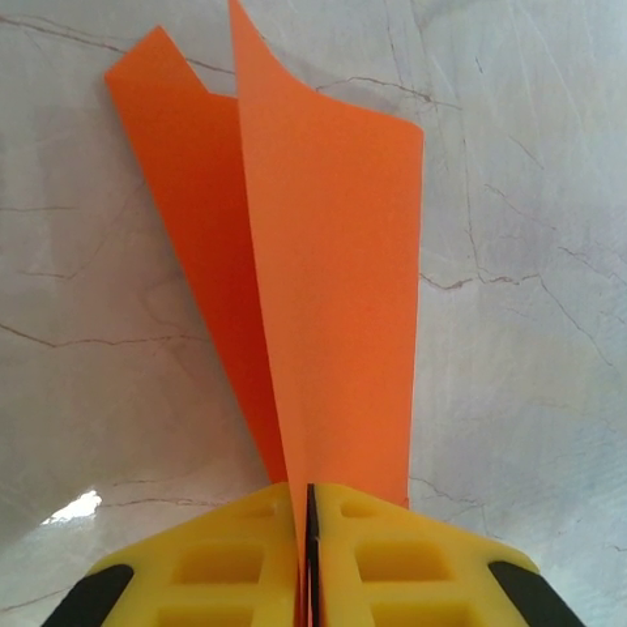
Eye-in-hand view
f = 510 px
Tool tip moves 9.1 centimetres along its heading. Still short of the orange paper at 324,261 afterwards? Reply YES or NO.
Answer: NO.
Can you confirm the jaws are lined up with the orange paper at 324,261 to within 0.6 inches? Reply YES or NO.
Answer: NO.
